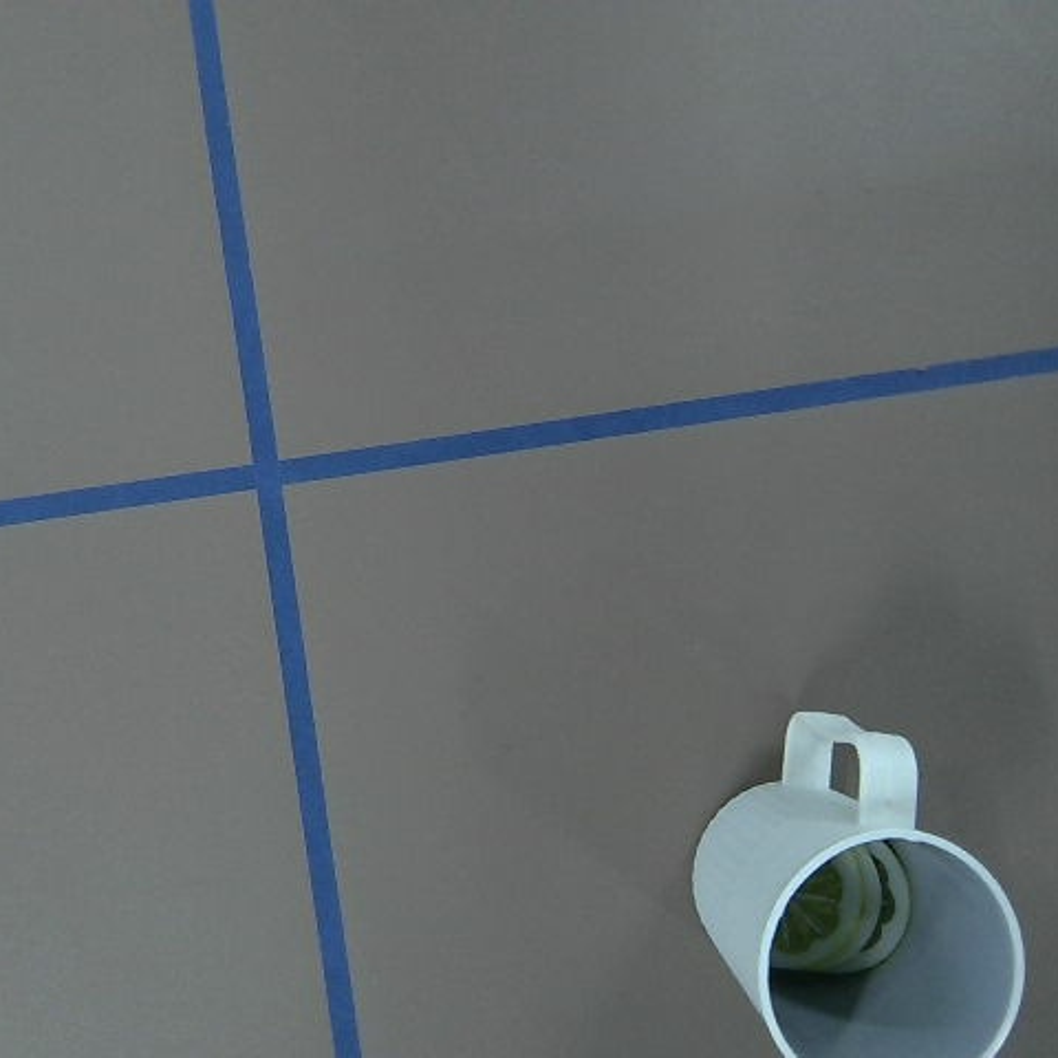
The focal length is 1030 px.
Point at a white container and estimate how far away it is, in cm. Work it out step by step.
Location: (944, 997)
Edges: (739, 979), (957, 846)
Apparent size = sqrt((957 - 739)**2 + (979 - 846)**2) = 255 px
Actual size ~ 7.8 cm
Depth = focal length * actual size / apparent size = 1030 * 7.8 / 255 = 31.5 cm
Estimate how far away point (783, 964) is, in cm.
37.8
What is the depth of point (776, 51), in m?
0.418
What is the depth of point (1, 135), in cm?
40.4
